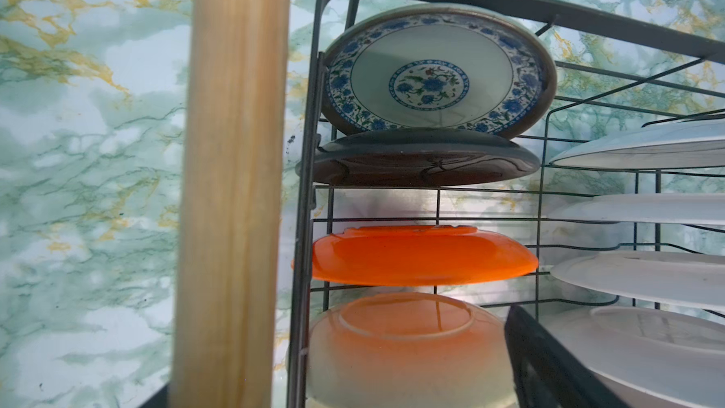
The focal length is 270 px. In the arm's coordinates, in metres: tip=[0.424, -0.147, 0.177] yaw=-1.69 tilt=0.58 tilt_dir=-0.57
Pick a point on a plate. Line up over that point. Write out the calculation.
Plate: at (432, 65)
Spot straight below the gripper: (352, 273)
Offset right in the image ≈ 0.048 m
Offset up in the image ≈ 0.110 m
Image right, in the arm's axes = (cos(yaw), sin(yaw)) = (cos(-1.69), sin(-1.69)) = (-0.119, -0.993)
Image up, in the arm's axes = (-sin(yaw), cos(yaw)) = (0.993, -0.119)
Move = offset right × image right + offset up × image up = 0.048 × (-0.119, -0.993) + 0.110 × (0.993, -0.119) = (0.104, -0.061) m
Goal = tip + move = (0.424, -0.147) + (0.104, -0.061) = (0.528, -0.208) m
Length of the move = √(0.104² + (-0.061)²) = 0.121 m
Lined up already (within 0.02 m)? 0.121 ≥ 0.02, so no
